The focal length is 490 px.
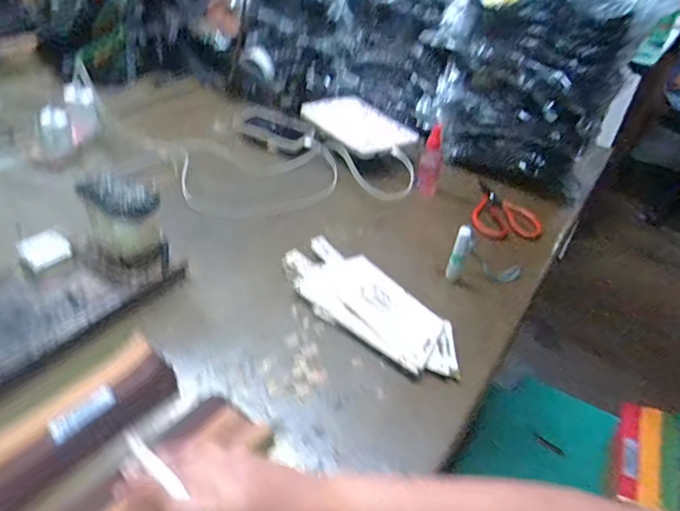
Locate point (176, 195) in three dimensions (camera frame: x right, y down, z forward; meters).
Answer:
(-0.282, -0.103, 0.848)

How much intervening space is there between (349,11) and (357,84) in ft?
0.464

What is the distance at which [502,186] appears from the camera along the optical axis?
0.923 meters

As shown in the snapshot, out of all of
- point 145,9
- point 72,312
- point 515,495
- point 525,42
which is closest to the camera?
point 515,495

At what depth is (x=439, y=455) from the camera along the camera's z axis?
0.493m

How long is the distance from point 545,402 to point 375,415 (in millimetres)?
501

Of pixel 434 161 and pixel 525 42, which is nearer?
pixel 525 42

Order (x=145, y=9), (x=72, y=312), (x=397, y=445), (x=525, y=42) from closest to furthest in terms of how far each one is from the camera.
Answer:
1. (x=397, y=445)
2. (x=72, y=312)
3. (x=525, y=42)
4. (x=145, y=9)

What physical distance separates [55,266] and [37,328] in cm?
9.7

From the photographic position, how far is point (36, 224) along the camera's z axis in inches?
27.91

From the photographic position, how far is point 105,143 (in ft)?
3.133

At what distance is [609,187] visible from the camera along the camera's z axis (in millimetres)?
929

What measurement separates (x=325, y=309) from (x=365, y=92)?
0.625 m

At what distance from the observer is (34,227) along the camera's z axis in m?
0.704

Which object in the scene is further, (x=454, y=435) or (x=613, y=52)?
(x=613, y=52)

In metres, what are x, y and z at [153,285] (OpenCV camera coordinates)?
(-0.235, 0.037, 0.618)

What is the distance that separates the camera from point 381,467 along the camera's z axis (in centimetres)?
46.9

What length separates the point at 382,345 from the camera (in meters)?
0.566

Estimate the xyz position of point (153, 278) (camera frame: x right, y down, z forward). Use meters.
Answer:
(-0.234, 0.029, 0.616)

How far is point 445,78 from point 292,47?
413 mm

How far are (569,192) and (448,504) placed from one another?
2.432ft

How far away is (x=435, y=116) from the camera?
959 millimetres

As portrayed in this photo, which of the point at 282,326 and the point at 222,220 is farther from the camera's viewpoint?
the point at 222,220
